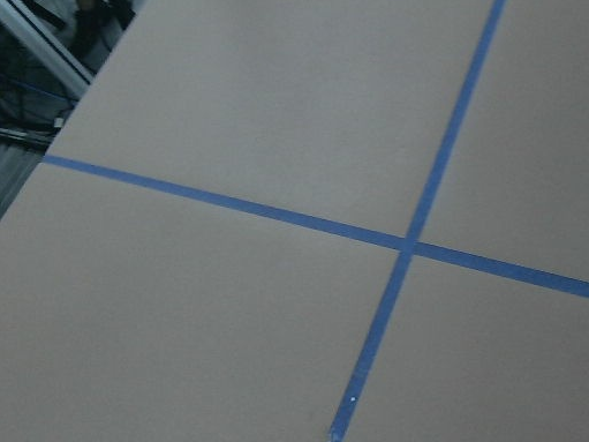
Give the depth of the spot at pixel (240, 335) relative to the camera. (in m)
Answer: 0.37 metres
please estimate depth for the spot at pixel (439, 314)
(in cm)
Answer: 33 centimetres
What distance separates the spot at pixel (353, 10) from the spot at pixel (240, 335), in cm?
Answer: 31 centimetres
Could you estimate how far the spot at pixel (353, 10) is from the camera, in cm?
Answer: 49 centimetres
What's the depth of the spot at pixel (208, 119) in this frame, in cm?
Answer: 49 centimetres
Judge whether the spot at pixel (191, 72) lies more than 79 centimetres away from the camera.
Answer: no
